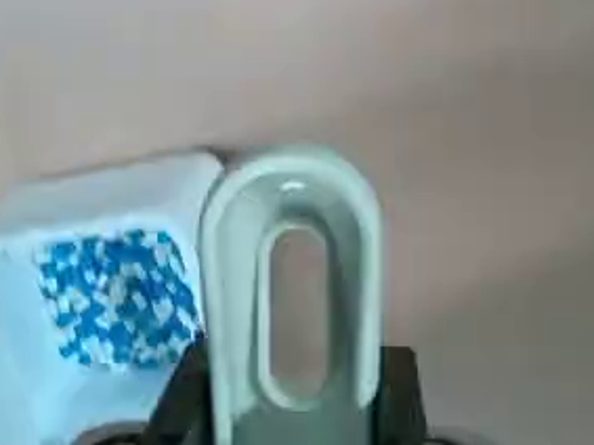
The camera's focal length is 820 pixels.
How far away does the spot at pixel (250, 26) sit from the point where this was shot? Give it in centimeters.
It's roughly 47.6 cm from the lens.
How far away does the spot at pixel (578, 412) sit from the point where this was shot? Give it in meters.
Approximately 0.562 m.
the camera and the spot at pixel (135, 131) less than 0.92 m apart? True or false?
true
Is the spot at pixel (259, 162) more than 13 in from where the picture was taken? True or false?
false
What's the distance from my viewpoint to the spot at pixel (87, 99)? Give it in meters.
0.502 m.
